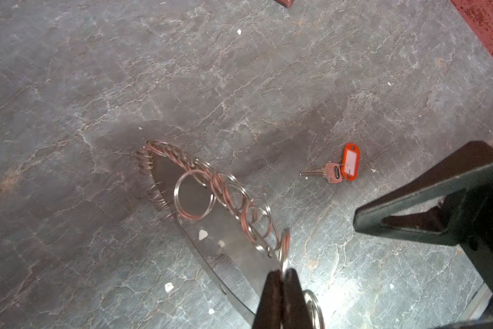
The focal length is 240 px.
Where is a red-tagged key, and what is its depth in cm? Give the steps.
Pixel: (351, 150)
Edge pixels: (347, 180), (352, 143)
Span in pixels = sqrt((352 - 347)**2 + (180 - 143)**2) = 37 px
Real span ~ 4.7 cm
Depth = focal length * real span / span in pixels = 240 * 4.7 / 37 = 30.5 cm
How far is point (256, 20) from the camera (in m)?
0.336
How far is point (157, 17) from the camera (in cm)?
29.5
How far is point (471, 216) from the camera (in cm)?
14.2
